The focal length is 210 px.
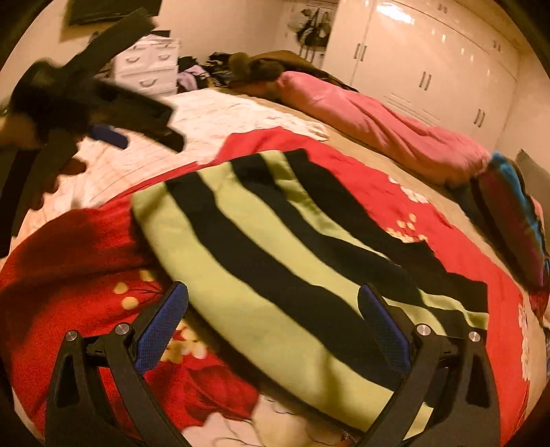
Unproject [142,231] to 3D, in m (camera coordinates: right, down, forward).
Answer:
(-0.128, 0.005, 0.177)

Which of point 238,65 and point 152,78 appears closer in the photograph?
point 238,65

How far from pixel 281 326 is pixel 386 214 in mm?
272

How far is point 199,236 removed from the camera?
6.70 inches

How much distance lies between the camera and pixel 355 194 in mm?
328

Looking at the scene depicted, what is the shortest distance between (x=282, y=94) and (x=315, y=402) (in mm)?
1005

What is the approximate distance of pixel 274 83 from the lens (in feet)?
2.630

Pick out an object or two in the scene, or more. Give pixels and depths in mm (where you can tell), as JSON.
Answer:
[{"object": "red floral blanket", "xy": [69, 261]}, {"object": "green-and-black striped garment", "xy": [275, 261], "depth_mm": 177}]

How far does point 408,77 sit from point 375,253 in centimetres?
252.6

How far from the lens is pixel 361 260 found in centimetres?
19.2

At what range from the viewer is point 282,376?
108 mm

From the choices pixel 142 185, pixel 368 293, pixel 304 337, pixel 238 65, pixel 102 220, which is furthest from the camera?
pixel 238 65

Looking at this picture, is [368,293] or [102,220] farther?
[102,220]

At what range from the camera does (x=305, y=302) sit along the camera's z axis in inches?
5.63

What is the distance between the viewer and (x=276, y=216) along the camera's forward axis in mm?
217

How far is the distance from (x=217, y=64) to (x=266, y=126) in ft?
6.050

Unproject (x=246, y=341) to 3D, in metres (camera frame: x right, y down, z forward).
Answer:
(-0.017, 0.073, 0.119)

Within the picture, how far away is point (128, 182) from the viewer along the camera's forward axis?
25.2 centimetres
